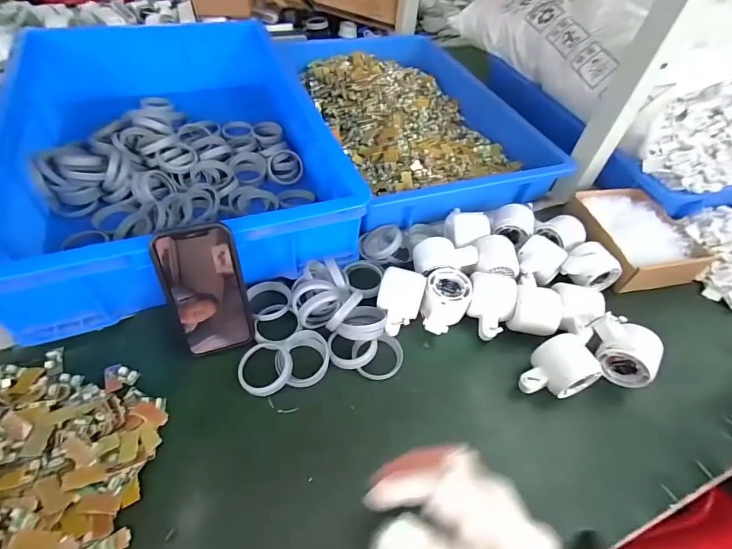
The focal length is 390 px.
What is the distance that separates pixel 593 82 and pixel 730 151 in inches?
9.27

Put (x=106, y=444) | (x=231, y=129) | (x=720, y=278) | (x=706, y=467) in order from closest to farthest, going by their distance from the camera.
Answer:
(x=106, y=444) < (x=706, y=467) < (x=720, y=278) < (x=231, y=129)

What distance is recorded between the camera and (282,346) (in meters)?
0.45

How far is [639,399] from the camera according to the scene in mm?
448

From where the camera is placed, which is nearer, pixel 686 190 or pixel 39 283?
pixel 39 283

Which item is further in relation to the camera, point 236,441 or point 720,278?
point 720,278

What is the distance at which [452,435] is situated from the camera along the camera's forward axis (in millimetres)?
454

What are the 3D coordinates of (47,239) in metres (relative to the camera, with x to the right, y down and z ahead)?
(-0.448, -0.049, 0.546)

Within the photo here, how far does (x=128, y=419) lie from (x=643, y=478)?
54.5 cm

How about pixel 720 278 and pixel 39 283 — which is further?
pixel 720 278

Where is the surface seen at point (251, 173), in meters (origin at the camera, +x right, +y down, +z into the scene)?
(-0.197, -0.173, 0.667)

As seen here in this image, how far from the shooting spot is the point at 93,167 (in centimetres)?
60.2

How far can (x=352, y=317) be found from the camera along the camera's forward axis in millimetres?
467

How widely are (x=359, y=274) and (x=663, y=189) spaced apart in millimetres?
504

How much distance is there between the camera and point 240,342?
0.46 metres

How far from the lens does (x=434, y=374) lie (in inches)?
18.61

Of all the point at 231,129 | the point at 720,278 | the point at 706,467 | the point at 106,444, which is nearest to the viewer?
the point at 106,444

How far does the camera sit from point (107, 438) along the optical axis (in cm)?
37.3

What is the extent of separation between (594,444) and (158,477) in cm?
46.2

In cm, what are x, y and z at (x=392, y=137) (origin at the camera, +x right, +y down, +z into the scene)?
(4.7, -24.7, 70.1)

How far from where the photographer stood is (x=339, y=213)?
1.540ft

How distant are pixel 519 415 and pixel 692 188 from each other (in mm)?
455

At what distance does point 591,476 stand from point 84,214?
76.9 centimetres
